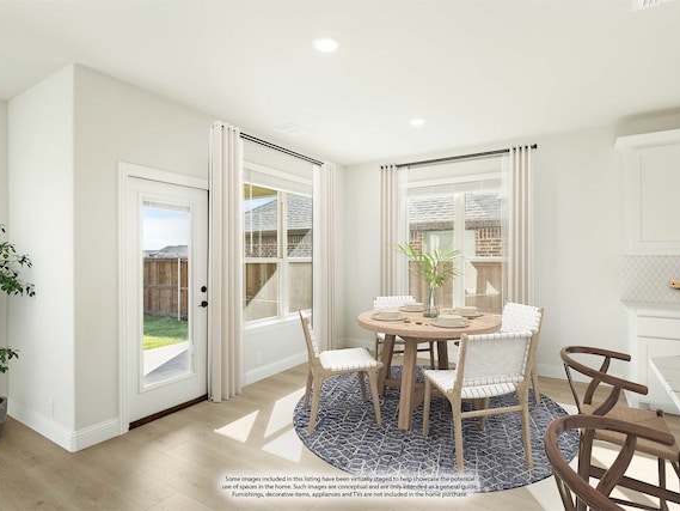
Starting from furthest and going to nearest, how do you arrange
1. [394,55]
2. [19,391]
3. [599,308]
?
[599,308] > [19,391] > [394,55]

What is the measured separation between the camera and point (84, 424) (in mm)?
2745

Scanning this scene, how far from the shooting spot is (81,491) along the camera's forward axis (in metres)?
2.25

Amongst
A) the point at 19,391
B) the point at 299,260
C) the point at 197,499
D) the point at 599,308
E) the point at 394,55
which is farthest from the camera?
the point at 299,260

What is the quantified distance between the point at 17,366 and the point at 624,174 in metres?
5.79

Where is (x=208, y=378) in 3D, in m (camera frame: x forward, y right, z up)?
(3.65, -1.25, -1.18)

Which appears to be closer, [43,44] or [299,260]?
[43,44]

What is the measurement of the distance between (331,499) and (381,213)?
3.72 metres

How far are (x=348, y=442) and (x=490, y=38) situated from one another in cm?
289

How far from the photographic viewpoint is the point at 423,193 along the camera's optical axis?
5.06 meters

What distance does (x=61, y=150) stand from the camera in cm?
280

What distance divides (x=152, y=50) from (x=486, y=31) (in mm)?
2159

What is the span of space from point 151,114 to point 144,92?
0.55 ft

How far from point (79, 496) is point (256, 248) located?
8.63 ft

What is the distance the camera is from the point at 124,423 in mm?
2973

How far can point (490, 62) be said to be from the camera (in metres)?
2.64

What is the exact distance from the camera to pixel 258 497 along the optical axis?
219cm

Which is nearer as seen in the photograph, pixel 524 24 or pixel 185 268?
pixel 524 24

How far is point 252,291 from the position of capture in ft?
14.1

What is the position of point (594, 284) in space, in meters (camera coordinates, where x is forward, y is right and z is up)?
(3.99, 2.74, -0.31)

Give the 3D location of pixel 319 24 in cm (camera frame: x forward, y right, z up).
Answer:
(224, -12, 137)

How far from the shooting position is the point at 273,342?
4426 millimetres

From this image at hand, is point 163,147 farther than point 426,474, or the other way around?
point 163,147
